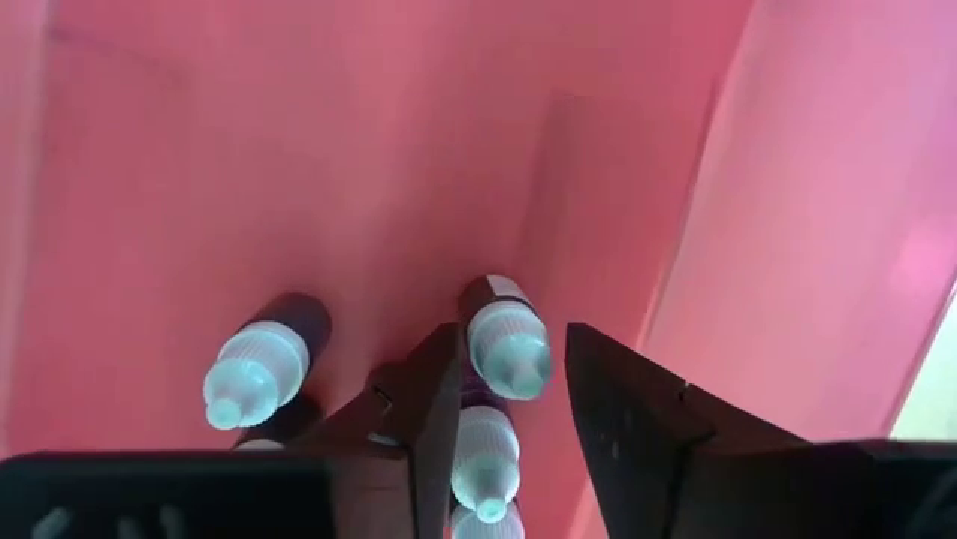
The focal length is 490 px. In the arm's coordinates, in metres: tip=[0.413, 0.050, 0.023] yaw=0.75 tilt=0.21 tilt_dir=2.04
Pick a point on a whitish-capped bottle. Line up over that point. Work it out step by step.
Whitish-capped bottle: at (504, 348)
Spot straight below the gripper: (524, 353)
Offset right in the picture ~ -0.006 m
Offset up in the picture ~ 0.005 m
Picture right, in the arm's axes = (cos(yaw), sin(yaw)) = (cos(0.75), sin(0.75)) = (0.732, 0.682)
Picture up, in the arm's axes = (-sin(yaw), cos(yaw)) = (-0.682, 0.732)
Move = offset right * picture right + offset up * picture up = -0.006 * (0.732, 0.682) + 0.005 * (-0.682, 0.732) = (-0.008, 0.000) m
Goal = tip + move = (0.413, 0.050) + (-0.008, 0.000) = (0.405, 0.050) m
Distance to move = sqrt((-0.008)**2 + 0.000**2) = 0.008 m
Already lined up (within 0.02 m)? 0.008 < 0.02, so yes
